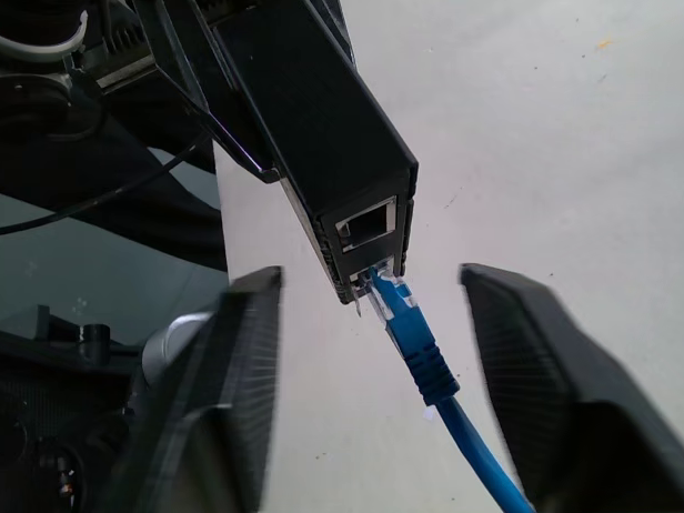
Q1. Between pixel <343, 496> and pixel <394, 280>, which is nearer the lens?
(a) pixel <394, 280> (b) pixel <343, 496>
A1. a

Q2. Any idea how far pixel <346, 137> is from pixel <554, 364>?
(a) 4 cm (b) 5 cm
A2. b

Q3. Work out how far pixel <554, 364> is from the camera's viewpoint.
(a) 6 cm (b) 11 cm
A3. a

